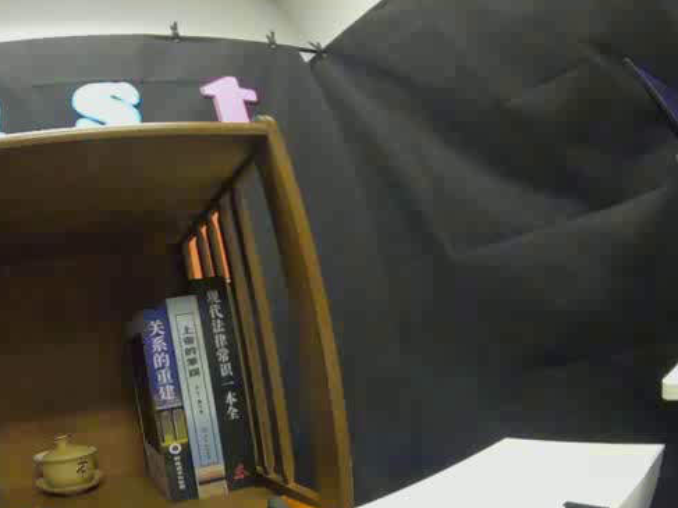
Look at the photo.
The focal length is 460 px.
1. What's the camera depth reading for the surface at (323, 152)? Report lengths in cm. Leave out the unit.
143.8
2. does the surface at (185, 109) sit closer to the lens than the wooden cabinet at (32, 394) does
no
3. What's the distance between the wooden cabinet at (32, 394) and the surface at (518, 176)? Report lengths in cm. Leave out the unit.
128.1
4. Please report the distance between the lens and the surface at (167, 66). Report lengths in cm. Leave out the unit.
127.4
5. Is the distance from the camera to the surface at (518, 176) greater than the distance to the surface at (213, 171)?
yes
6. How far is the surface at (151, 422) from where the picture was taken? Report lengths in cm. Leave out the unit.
47.4
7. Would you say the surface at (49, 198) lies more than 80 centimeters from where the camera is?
no
